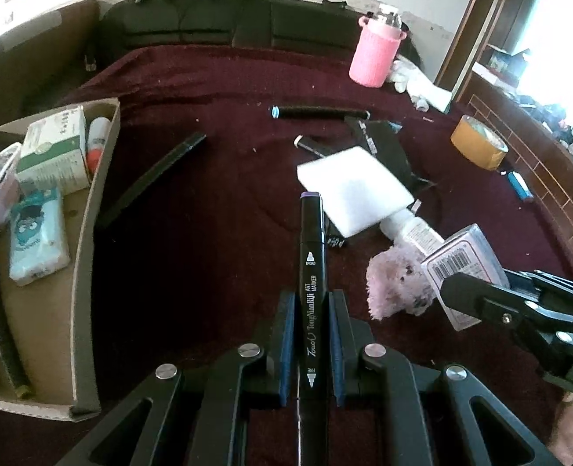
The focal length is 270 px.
- Depth of the open cardboard tray @ (88, 241) from the viewer?
a. 150 millimeters
b. 263 millimeters
- a.
- Work out how far the open cardboard tray @ (88, 241) is from the white bottle @ (413, 232).
a. 69 millimeters
b. 241 millimeters
c. 159 millimeters
d. 105 millimeters
- b.
- Guess how far the tape roll @ (479, 144) is from the lens.
a. 350 millimeters
b. 222 millimeters
c. 550 millimeters
- a.
- Need depth of the white bottle @ (413, 232) from the camera.
a. 56 millimeters
b. 193 millimeters
c. 104 millimeters
d. 358 millimeters
- b.
- The pink-sleeved bottle @ (375, 52) closer than 590 millimeters to the lens?
a. No
b. Yes
- b.
- Is it the case that the pink plush @ (400, 285) is closer to the camera than point (219, 149)?
a. No
b. Yes
- b.
- Point (365, 370) — depth?
a. 126 millimeters
b. 46 millimeters
c. 90 millimeters
d. 64 millimeters
- d.
